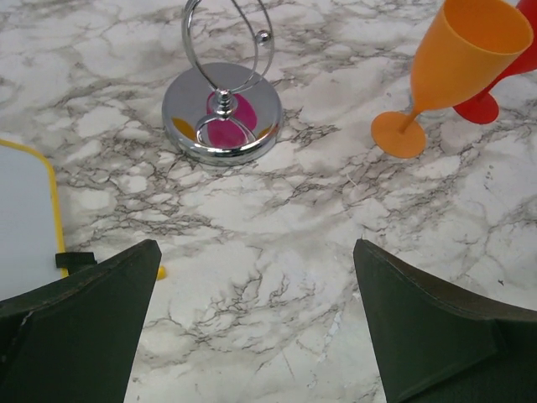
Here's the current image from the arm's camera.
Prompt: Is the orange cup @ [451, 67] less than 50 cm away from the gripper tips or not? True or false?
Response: true

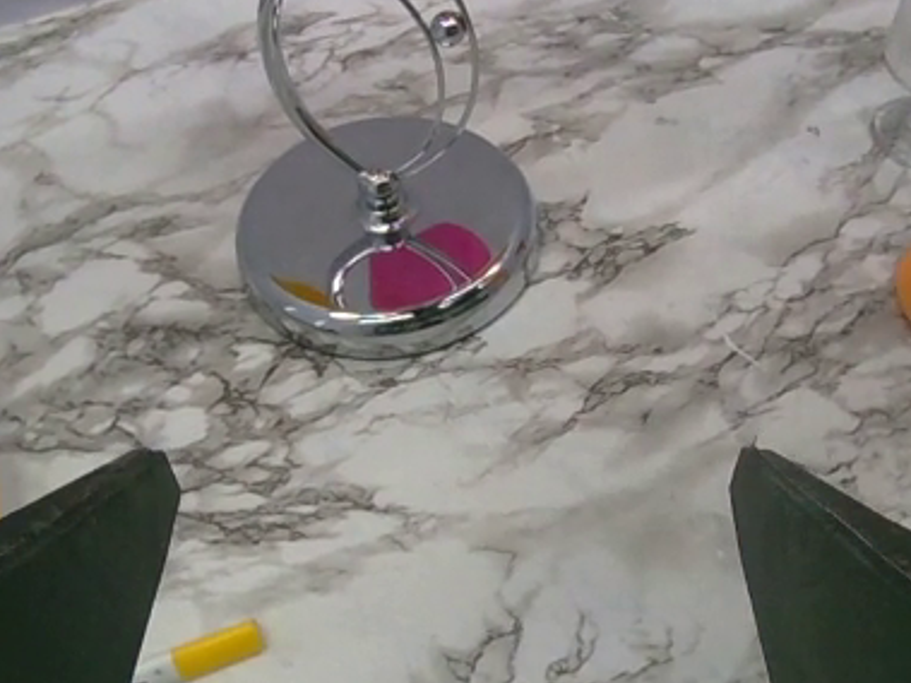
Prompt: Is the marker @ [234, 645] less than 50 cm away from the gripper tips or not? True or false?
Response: true

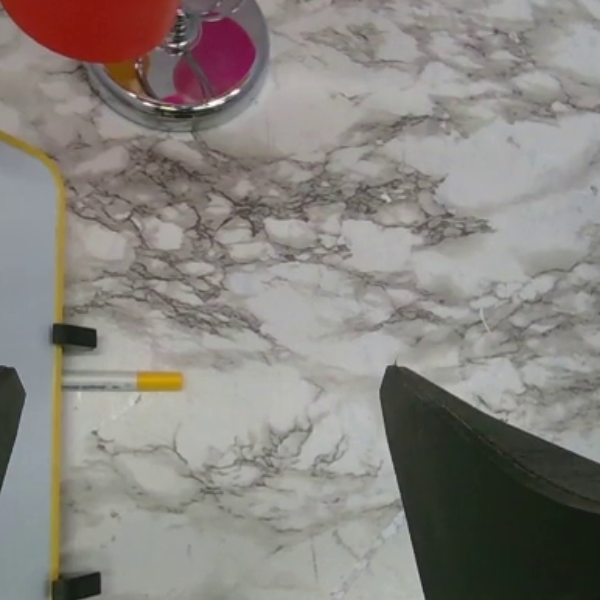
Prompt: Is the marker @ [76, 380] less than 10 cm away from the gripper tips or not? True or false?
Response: false

